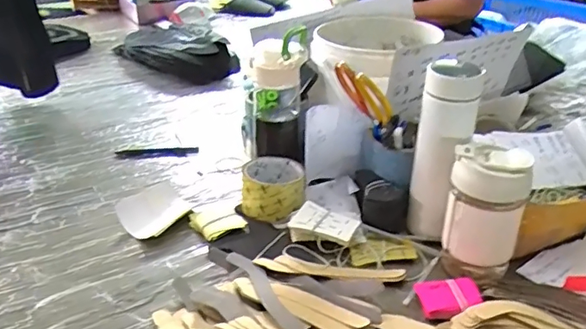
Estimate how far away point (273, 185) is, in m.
0.71
